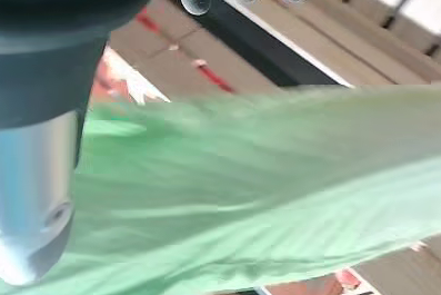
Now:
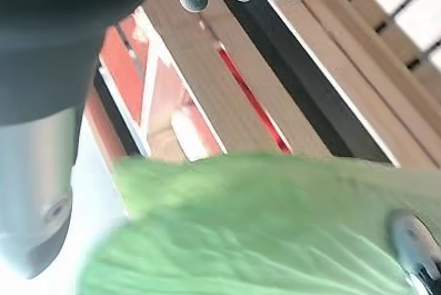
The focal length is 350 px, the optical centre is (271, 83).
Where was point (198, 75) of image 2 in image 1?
[187, 98]
